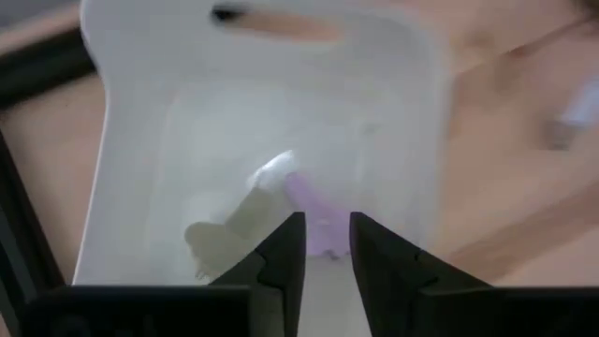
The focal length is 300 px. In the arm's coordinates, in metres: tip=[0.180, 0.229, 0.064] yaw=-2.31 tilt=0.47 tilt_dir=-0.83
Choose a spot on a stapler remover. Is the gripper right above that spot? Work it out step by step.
Stapler remover: at (304, 191)
Where the gripper would land: (312, 217)
Offset right in the image ≈ -0.005 m
Offset up in the image ≈ 0.016 m
Image right, in the arm's axes = (cos(yaw), sin(yaw)) = (cos(-2.31), sin(-2.31)) = (-0.674, -0.739)
Image up, in the arm's axes = (-sin(yaw), cos(yaw)) = (0.739, -0.674)
Move = offset right * image right + offset up * image up = -0.005 * (-0.674, -0.739) + 0.016 * (0.739, -0.674) = (0.015, -0.007) m
Goal = tip + move = (0.180, 0.229) + (0.015, -0.007) = (0.195, 0.222) m
Length of the move = sqrt(0.015^2 + (-0.007)^2) = 0.017 m
Lined up (within 0.02 m)? 0.017 < 0.02, so yes
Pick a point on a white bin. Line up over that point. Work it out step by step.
White bin: at (141, 188)
Where the gripper would land: (312, 217)
Offset right in the image ≈ -0.100 m
Offset up in the image ≈ 0.017 m
Image right, in the arm's axes = (cos(yaw), sin(yaw)) = (cos(-2.31), sin(-2.31)) = (-0.674, -0.739)
Image up, in the arm's axes = (-sin(yaw), cos(yaw)) = (0.739, -0.674)
Move = offset right * image right + offset up * image up = -0.100 * (-0.674, -0.739) + 0.017 * (0.739, -0.674) = (0.080, 0.062) m
Goal = tip + move = (0.180, 0.229) + (0.080, 0.062) = (0.260, 0.291) m
Length of the move = sqrt(0.080^2 + 0.062^2) = 0.101 m
Lined up before the move (within 0.02 m)? 0.101 >= 0.02, so no
